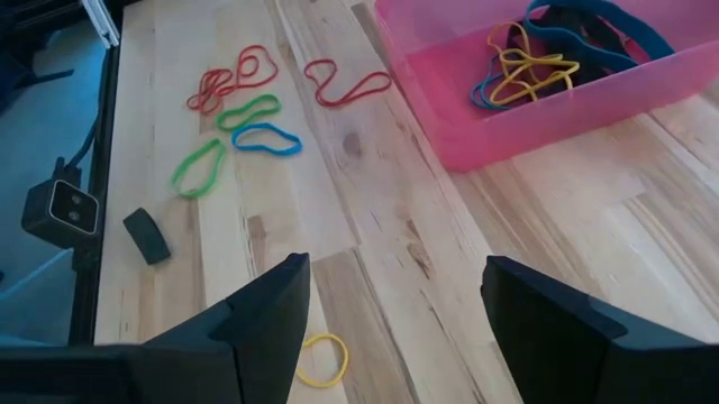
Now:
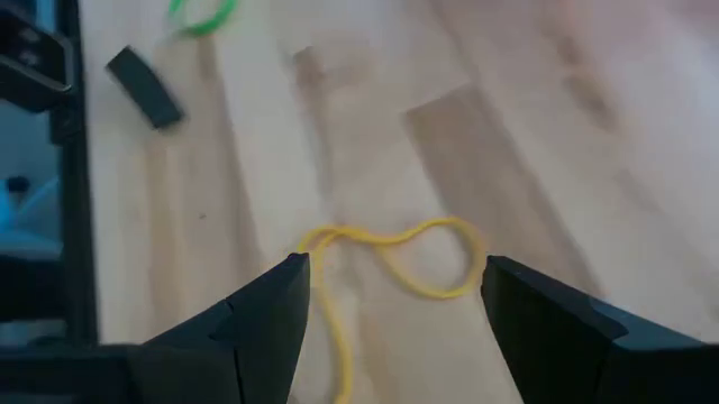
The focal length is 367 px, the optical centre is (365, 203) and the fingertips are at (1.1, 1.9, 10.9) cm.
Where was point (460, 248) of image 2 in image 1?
[335, 355]
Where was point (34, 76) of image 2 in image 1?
[74, 228]
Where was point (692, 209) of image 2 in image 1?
[466, 332]
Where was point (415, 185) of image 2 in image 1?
[314, 311]
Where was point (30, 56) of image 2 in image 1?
[74, 214]
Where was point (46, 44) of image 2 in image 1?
[85, 204]
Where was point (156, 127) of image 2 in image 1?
[151, 263]
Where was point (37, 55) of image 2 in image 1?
[78, 213]
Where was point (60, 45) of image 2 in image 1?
[93, 203]
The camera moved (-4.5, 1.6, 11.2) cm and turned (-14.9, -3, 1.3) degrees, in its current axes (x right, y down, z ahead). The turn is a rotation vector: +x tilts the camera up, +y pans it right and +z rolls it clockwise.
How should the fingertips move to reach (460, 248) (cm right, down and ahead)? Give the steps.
Match in image 1: (335, 355)
Lens distortion: small
Without the rotation = (335, 355) rotated by (14.9, 3, -1.3) degrees = (358, 252)
Disparity in x = 358 - 460 = -102 px
Pixels from centre = 358 - 365 = -7 px
Depth = (focal length * move right - pixels from centre * move ahead) / disparity = (367 * (-4.5) - (-7) * 11.2) / (-102) = (-1651.5 - (-78.4)) / (-102) = -1573.1 / (-102) = 15.4 cm
Right of the camera = (x - centre x) * depth / focal length = (460 - 365) * 15.4 / 367 = 4.0 cm
Down from the camera = (y - centre y) * depth / focal length = (248 - 203) * 15.4 / 367 = 1.9 cm
Offset = (right, down, depth) - fingertips = (4.0, 1.9, 15.4) - (1.1, 1.9, 10.9) = (2.9, 0.0, 4.5) cm
If I closed now, would that point be between the fingertips? no
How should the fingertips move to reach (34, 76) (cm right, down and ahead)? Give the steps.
Match in image 1: (74, 228)
Lens distortion: small
Without the rotation = (74, 228) rotated by (14.9, 3, -1.3) degrees = (100, 139)
Disparity in x = 100 - 34 = 66 px
Pixels from centre = 100 - 365 = -265 px
Depth = (focal length * move right - pixels from centre * move ahead) / disparity = (367 * (-4.5) - (-265) * 11.2) / 66 = (-1651.5 - (-2968)) / 66 = 1316.5 / 66 = 19.9 cm
Right of the camera: about -18.2 cm
Down from the camera: about -7.0 cm
Offset = (right, down, depth) - fingertips = (-18.2, -7.0, 19.9) - (1.1, 1.9, 10.9) = (-19.3, -8.9, 9.0) cm
If I closed now, would that point be between the fingertips? no
